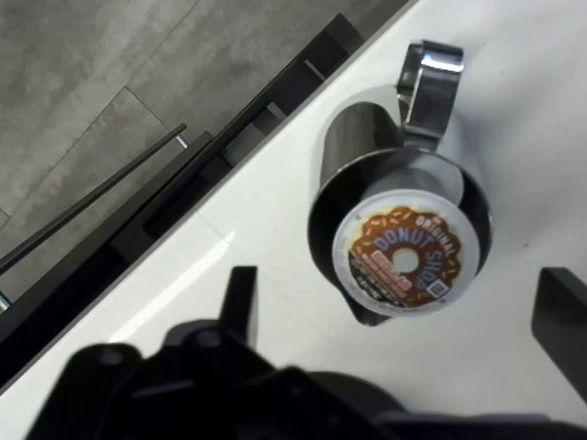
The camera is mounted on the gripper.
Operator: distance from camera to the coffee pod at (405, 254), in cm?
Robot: about 16.9 cm
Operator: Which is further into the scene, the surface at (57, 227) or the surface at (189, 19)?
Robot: the surface at (189, 19)
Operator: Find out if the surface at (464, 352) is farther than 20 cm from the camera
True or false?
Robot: true
